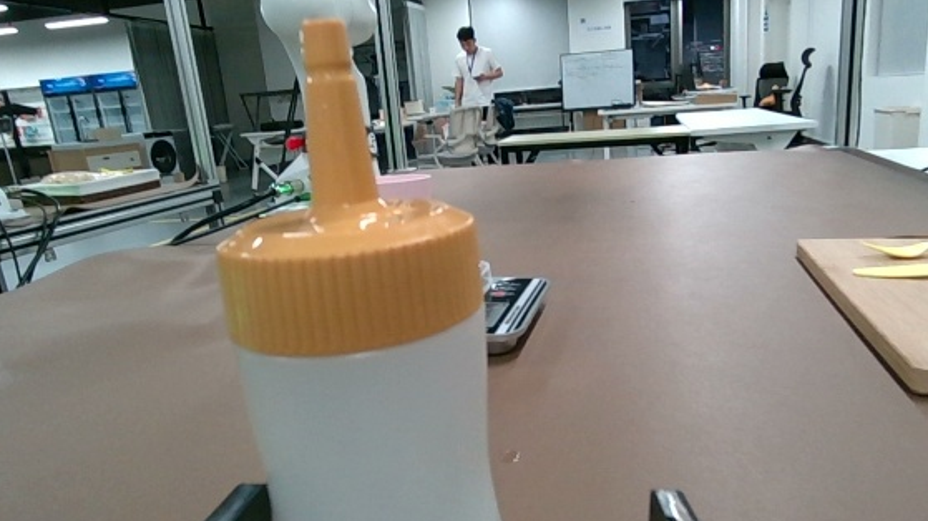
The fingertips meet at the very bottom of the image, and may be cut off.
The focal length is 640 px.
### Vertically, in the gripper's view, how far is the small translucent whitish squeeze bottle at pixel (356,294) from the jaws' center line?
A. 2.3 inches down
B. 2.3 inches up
B. 2.3 inches up

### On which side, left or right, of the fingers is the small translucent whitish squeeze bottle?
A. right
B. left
B. left

